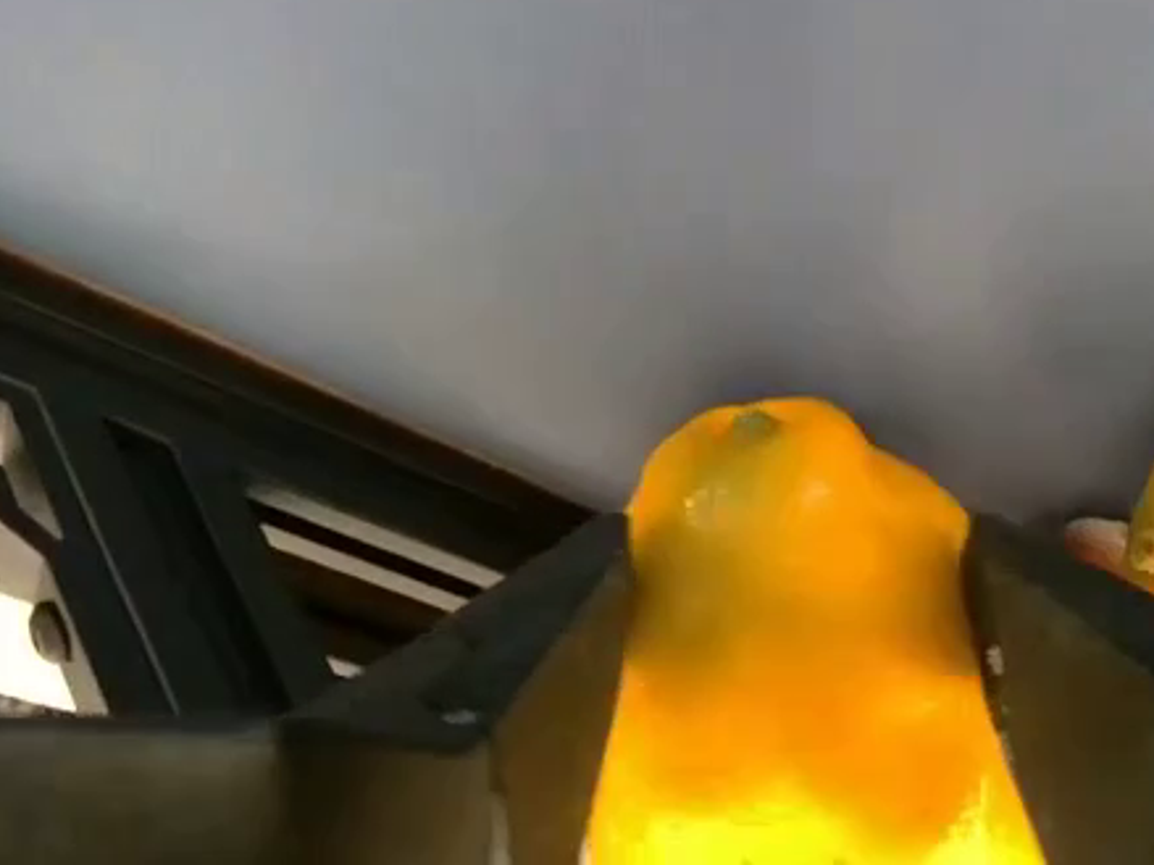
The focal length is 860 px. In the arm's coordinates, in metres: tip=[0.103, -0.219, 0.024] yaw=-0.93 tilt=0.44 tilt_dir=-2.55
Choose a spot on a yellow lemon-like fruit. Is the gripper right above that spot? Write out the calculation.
Yellow lemon-like fruit: pixel (771, 629)
Spot straight below the gripper: (772, 549)
Offset right in the image: about -0.001 m
Offset up in the image: about 0.008 m (as if seen from straight overhead; perspective puts the point's pixel below the landing spot)
Image right, in the arm's axes = (cos(yaw), sin(yaw)) = (cos(-0.93), sin(-0.93)) = (0.598, -0.802)
Image up, in the arm's axes = (-sin(yaw), cos(yaw)) = (0.802, 0.598)
Move = offset right * image right + offset up * image up = -0.001 * (0.598, -0.802) + 0.008 * (0.802, 0.598) = (0.006, 0.006) m
Goal = tip + move = (0.103, -0.219) + (0.006, 0.006) = (0.109, -0.213) m
Distance to move = sqrt(0.006^2 + 0.006^2) = 0.008 m
Lined up (within 0.02 m)? 0.008 < 0.02, so yes
